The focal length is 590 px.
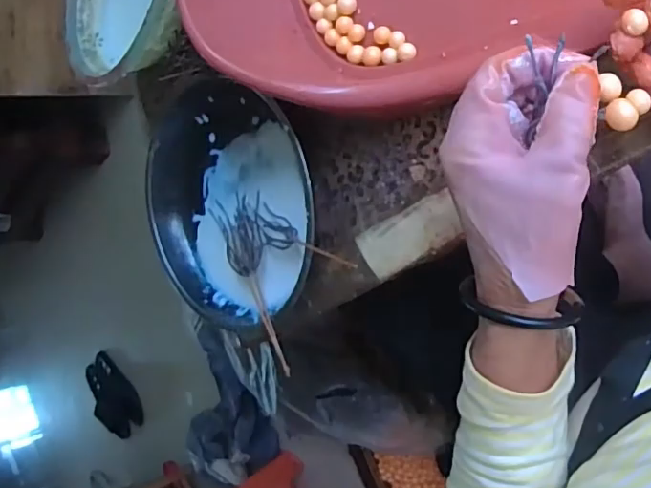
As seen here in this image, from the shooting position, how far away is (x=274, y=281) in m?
0.490

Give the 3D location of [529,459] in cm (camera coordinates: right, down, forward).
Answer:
(10.7, 12.4, 30.4)

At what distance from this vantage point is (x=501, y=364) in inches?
10.89

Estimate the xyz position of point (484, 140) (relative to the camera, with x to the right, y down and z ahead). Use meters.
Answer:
(0.069, -0.046, 0.248)

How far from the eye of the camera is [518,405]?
0.280 m

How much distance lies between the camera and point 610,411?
1.050 ft

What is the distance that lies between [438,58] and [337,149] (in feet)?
0.365

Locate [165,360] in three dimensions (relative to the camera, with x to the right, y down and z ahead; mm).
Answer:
(-453, 303, 1534)

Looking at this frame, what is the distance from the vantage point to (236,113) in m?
0.492

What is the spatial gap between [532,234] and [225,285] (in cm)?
34.5

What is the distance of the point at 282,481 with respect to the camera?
1.170m

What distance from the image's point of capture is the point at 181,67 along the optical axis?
51.4 centimetres

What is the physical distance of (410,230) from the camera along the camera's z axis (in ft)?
1.351

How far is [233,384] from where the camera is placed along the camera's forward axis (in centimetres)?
111.9
